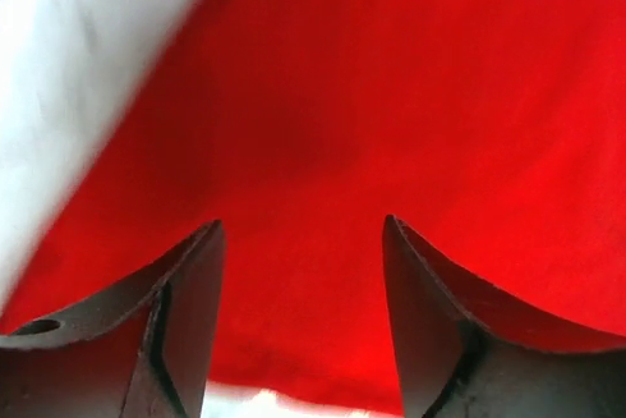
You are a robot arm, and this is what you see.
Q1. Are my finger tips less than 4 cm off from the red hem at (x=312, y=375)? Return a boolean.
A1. False

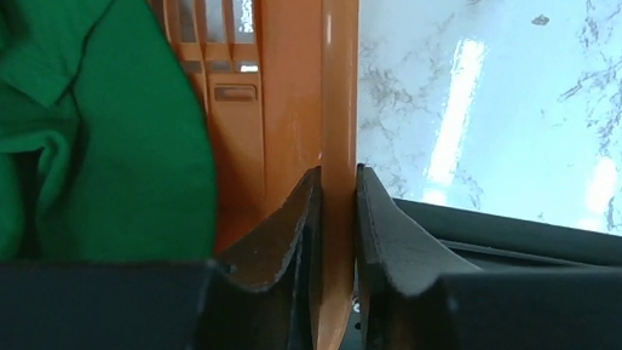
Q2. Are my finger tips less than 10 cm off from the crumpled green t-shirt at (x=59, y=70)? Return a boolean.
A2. False

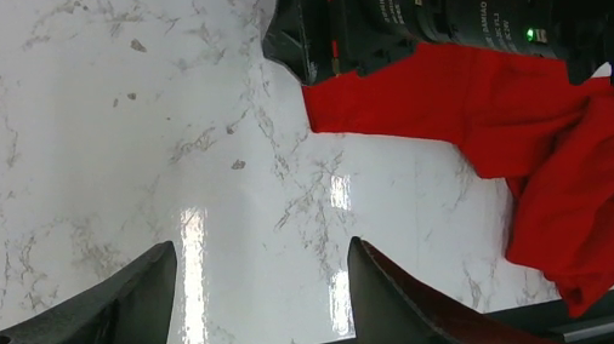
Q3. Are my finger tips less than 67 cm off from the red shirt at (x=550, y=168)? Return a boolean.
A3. True

